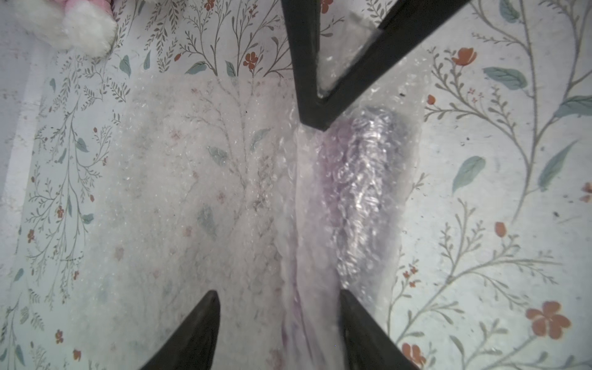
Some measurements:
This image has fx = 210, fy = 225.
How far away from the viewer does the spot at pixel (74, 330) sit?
Approximately 0.244 metres.
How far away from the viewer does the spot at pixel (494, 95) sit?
Approximately 0.128 metres.
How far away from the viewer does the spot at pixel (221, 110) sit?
Approximately 0.197 metres.
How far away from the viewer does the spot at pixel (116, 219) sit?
Approximately 0.235 metres.
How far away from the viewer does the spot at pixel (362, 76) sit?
Approximately 0.078 metres.
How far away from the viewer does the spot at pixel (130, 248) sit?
Approximately 0.223 metres.
